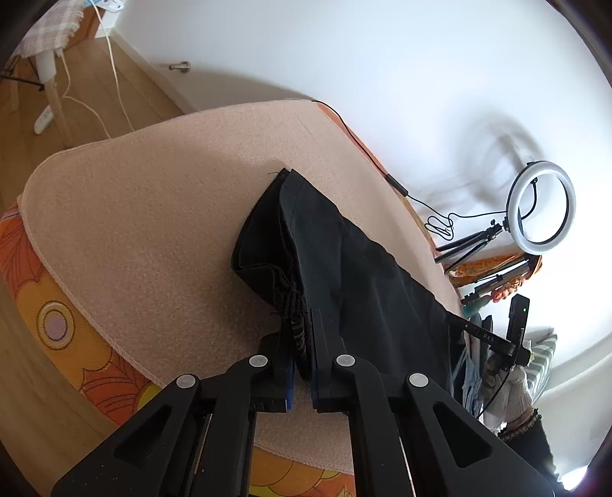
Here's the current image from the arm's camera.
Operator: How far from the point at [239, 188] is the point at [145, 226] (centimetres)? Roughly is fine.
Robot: 9 cm or so.
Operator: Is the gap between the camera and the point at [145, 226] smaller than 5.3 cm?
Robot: No.
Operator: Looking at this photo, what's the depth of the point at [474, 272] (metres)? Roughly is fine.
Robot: The depth is 0.58 m.
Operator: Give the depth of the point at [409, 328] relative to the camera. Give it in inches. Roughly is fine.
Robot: Close to 10 in.
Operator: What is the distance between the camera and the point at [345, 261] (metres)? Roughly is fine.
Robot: Looks like 0.21 m.
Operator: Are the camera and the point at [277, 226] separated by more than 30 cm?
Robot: No.
